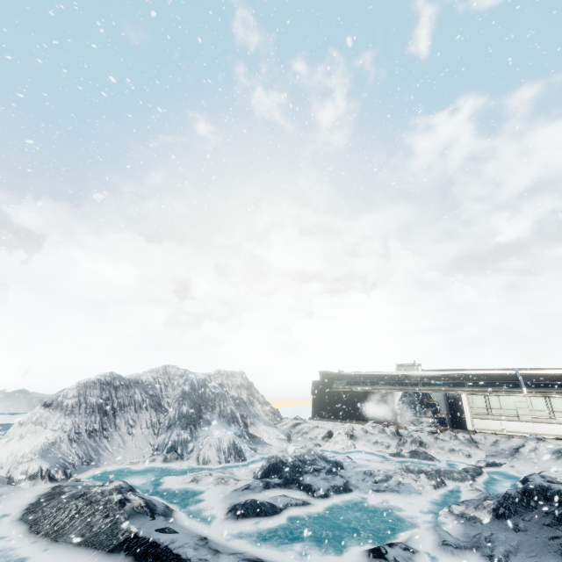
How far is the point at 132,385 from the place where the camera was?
2258 cm

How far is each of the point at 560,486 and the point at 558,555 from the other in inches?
111

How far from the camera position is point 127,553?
310 inches

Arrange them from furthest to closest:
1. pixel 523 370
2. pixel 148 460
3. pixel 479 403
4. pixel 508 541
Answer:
pixel 523 370 → pixel 479 403 → pixel 148 460 → pixel 508 541

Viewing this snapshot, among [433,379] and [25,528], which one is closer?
[25,528]

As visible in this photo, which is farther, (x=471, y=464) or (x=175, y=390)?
(x=175, y=390)

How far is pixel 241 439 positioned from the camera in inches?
807

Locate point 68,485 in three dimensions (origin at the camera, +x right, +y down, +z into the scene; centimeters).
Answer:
(-966, 930, 1280)

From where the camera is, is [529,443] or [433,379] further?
[433,379]

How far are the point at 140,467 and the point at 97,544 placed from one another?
8670 mm

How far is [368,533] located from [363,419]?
18.2 m

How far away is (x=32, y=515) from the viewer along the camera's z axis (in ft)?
32.1

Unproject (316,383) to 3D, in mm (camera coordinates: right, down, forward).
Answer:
(3963, 11400, 31312)

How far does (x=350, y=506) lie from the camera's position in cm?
1165

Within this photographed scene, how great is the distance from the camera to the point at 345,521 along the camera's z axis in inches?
416

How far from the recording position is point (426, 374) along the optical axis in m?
27.2

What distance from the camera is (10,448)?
15789mm

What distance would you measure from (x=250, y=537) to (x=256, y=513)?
3.10ft

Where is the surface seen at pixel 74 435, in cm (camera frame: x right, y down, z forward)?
(-1225, 918, 1664)

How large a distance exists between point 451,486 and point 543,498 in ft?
17.6

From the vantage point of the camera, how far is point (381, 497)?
12.1m

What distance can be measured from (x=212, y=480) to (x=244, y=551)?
20.1 ft

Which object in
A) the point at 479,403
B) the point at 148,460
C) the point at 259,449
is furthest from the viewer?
the point at 479,403
